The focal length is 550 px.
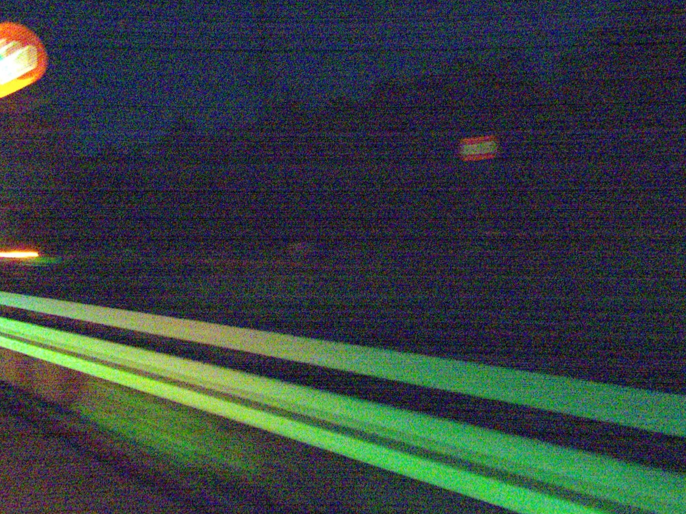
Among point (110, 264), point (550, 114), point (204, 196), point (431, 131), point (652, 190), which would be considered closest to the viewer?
point (652, 190)

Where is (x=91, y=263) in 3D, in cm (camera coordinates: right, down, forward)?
(-2067, 47, 4361)

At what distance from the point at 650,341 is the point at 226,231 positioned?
125 ft

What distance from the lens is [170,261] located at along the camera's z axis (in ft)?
119

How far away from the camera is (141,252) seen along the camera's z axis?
45780 mm

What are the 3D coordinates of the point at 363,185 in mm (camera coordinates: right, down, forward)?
(1214, -4155, 32782)

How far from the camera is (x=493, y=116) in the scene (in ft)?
110

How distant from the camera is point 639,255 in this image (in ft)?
75.4

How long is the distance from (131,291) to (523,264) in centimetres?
1964

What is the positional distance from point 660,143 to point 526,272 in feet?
25.9

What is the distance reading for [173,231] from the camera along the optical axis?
4377 centimetres

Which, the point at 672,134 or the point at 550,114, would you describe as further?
the point at 550,114

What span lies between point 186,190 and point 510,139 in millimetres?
25089

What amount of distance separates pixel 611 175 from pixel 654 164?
2009 millimetres

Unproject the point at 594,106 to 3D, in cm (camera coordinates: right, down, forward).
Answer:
(1327, -776, 2925)

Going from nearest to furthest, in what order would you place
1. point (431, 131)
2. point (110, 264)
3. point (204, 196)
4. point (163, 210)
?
point (431, 131)
point (110, 264)
point (204, 196)
point (163, 210)

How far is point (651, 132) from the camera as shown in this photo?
23.3 metres

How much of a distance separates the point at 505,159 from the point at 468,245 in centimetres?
846

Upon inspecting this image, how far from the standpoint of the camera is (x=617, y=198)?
25845 mm

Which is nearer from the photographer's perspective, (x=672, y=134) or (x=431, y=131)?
(x=672, y=134)

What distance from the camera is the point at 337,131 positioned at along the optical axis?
40.3 meters

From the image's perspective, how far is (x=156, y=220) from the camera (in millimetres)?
47923

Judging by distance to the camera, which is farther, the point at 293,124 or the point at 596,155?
the point at 293,124
